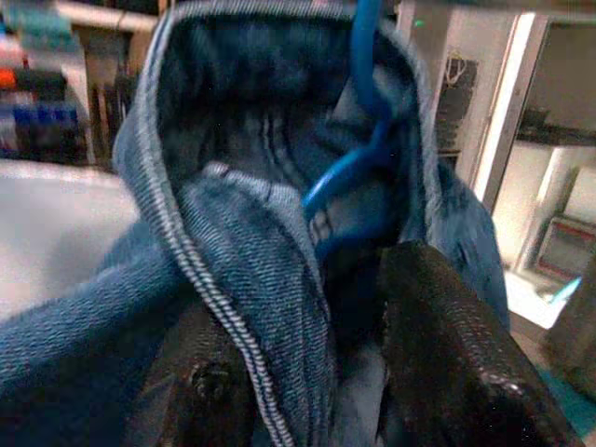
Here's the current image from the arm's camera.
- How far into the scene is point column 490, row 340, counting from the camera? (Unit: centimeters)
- I'd estimate 6.0 centimeters.
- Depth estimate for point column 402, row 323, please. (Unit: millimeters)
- The camera is 79 millimeters from point column 402, row 323.
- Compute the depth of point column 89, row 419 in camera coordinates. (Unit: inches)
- About 3.4 inches from the camera.
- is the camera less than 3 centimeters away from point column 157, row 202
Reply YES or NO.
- NO.
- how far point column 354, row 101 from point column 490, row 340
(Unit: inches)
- About 3.2 inches apart.
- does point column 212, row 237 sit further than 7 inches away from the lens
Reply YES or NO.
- NO.
